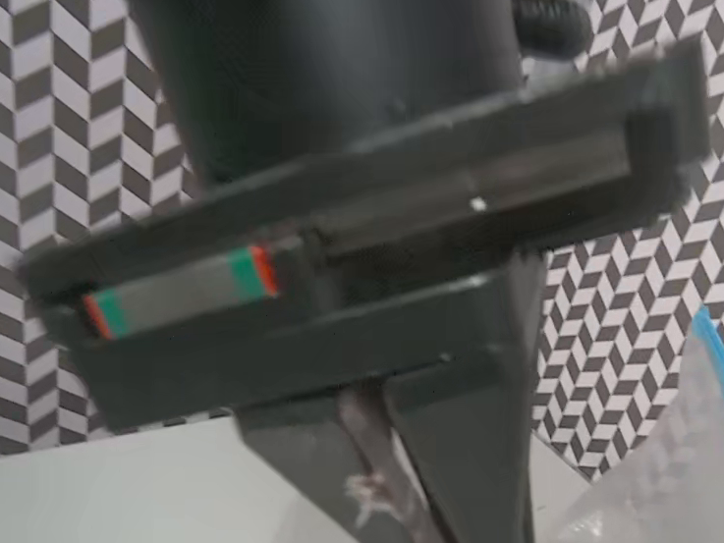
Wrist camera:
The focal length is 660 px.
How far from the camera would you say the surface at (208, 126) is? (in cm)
It's about 9.7 cm away.
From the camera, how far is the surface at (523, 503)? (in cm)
Roughly 11.0 cm from the viewpoint.
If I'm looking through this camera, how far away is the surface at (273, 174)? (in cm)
That's 8.8 cm.
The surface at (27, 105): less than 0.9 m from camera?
Yes.
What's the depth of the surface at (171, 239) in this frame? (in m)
About 0.094 m from the camera.
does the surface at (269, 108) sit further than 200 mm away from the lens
No.
